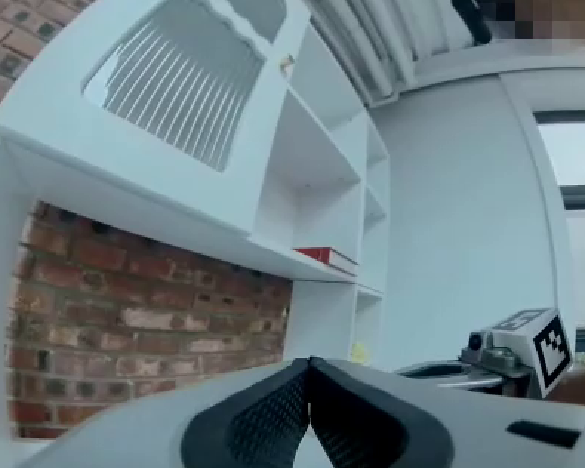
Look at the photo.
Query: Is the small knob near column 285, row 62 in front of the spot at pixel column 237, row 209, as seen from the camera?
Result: no
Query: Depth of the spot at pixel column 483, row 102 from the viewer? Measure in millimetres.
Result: 1040 millimetres
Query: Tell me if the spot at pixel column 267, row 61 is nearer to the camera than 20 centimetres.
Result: no
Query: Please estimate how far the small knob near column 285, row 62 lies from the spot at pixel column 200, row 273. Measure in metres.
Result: 0.520 metres
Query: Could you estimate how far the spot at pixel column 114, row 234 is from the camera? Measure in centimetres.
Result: 40.8 centimetres
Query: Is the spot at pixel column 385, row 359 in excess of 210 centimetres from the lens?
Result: no
